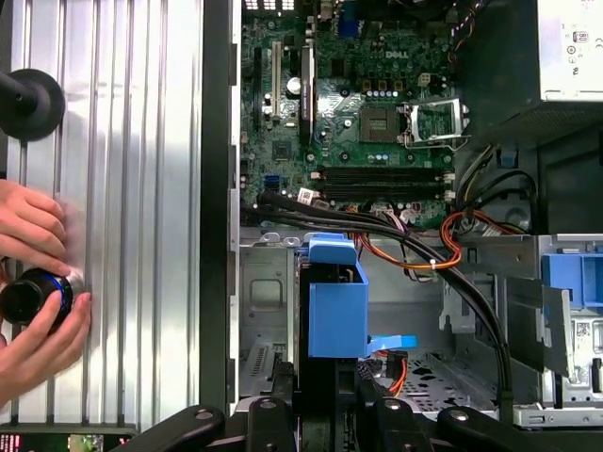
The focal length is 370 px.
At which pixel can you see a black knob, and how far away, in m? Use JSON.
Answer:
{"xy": [29, 297], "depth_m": 0.380}

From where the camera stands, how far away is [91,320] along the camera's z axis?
0.427 m

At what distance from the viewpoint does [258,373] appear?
32.4cm

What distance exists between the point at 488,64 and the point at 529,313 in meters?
0.239

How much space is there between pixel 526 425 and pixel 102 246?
0.444 meters

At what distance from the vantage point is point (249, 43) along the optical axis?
42.4 cm

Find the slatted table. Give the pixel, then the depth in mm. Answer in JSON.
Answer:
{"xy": [122, 188], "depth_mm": 433}

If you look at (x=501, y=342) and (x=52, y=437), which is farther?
(x=52, y=437)

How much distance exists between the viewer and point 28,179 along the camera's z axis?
0.431 metres

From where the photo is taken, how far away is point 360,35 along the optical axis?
1.401 ft

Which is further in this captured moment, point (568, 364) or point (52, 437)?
point (52, 437)

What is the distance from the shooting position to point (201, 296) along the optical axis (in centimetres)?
25.8

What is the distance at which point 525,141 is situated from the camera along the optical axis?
39.8cm

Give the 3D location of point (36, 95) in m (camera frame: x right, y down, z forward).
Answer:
(-0.304, -0.154, 0.421)

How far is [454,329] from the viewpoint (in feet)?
1.234

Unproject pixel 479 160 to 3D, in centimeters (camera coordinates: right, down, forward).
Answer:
(20.0, -7.8, 41.7)

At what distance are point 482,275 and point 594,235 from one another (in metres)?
0.106

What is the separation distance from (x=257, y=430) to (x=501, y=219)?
1.404 feet

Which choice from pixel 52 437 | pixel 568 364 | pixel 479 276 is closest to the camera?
pixel 568 364
